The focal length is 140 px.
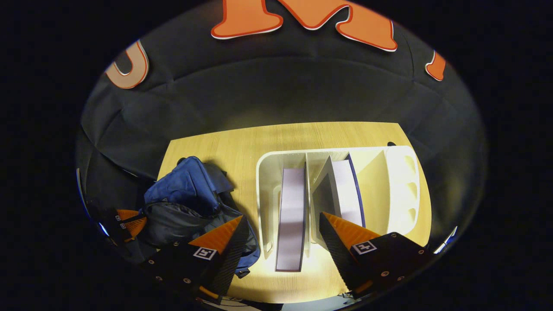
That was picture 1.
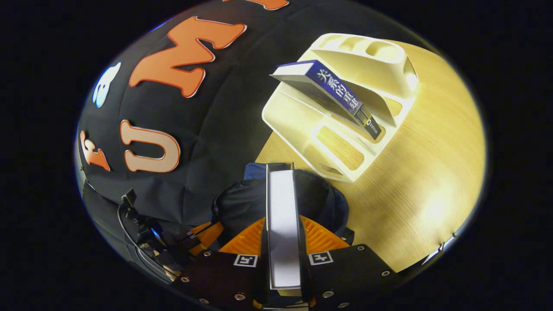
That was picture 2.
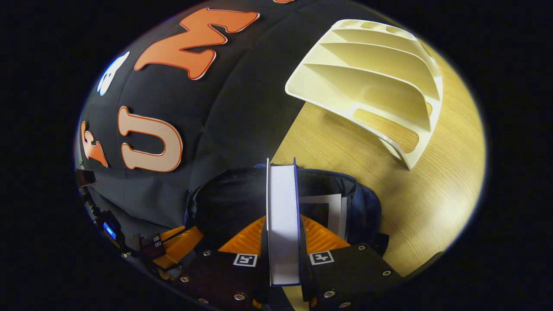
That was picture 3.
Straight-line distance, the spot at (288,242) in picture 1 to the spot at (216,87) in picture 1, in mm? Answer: 375
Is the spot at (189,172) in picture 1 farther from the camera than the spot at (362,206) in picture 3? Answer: Yes.
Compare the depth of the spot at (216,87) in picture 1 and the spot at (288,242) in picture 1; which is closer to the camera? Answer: spot at (288,242) in picture 1
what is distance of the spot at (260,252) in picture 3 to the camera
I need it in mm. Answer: 76
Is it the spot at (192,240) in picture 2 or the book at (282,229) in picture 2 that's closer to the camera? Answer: book at (282,229) in picture 2
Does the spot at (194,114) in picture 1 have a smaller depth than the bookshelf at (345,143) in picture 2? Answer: No.
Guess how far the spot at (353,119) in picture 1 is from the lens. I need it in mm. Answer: 450
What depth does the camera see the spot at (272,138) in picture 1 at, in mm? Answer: 479
